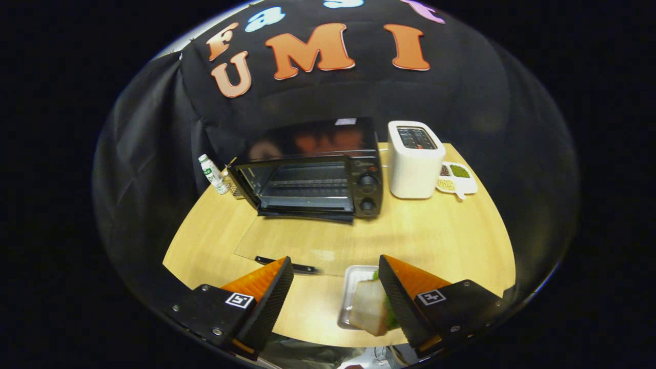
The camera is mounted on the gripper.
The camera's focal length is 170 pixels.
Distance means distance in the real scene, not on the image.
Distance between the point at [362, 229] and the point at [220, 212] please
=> 18.2 inches.
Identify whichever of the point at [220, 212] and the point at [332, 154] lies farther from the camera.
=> The point at [220, 212].
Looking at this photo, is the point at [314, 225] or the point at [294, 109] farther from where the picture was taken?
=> The point at [294, 109].
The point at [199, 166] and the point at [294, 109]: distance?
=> 28.0 inches.
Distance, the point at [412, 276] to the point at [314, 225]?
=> 12.3 inches.
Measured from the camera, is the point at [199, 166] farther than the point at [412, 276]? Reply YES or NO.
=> YES.
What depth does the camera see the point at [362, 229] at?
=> 14.2 inches.
